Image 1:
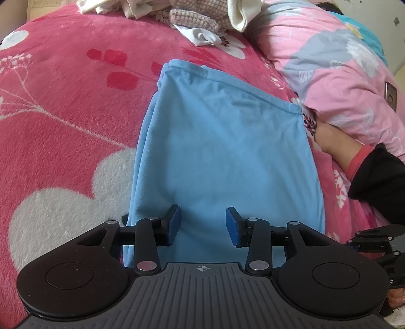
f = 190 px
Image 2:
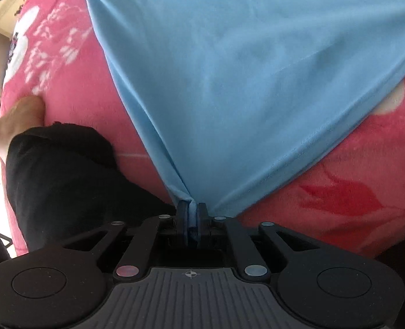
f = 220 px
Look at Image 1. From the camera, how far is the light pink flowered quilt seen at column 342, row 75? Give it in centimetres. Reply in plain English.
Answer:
From the lens, the light pink flowered quilt seen at column 342, row 75 is about 34.1 cm away.
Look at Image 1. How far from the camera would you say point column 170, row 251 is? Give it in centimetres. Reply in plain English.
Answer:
Measured from the camera, point column 170, row 251 is 13.6 cm away.
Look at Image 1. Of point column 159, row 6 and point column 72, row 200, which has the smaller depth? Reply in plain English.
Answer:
The nearer to the camera, of point column 159, row 6 and point column 72, row 200, is point column 72, row 200.
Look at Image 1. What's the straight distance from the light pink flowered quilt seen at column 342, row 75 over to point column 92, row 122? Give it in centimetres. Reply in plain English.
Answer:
Taking depth into account, the light pink flowered quilt seen at column 342, row 75 and point column 92, row 122 are 52.9 cm apart.
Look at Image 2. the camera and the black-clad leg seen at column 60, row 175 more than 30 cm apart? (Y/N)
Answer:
N
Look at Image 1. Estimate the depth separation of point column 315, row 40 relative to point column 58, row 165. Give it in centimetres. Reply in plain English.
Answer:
The front-to-back separation from point column 58, row 165 back to point column 315, row 40 is 25.8 cm.
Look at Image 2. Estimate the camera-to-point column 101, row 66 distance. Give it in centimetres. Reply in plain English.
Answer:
Point column 101, row 66 lies at roughly 20.1 cm from the camera.
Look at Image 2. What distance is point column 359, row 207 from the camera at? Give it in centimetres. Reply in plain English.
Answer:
Looking through the camera, point column 359, row 207 is about 14.5 cm away.
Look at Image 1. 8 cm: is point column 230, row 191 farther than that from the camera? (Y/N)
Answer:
Y
